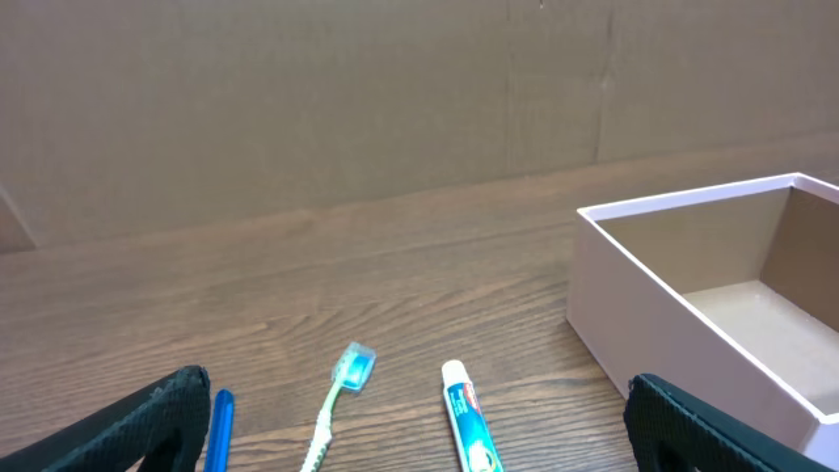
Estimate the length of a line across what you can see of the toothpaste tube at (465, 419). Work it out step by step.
Actual span ~ 2.0 cm
Endpoints: (451, 424), (481, 414)
Span in the image = sqrt((481 - 451)**2 + (424 - 414)**2) = 32 px
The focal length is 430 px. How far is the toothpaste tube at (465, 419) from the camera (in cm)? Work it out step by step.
Distance = focal length * actual span / span in the image = 430 * 2.0 / 32 = 26.9 cm
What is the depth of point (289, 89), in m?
0.524
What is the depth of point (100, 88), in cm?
48.7
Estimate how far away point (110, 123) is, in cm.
50.7
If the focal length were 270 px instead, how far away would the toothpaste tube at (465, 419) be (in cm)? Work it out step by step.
Distance = focal length * actual span / span in the image = 270 * 2.0 / 32 = 16.9 cm
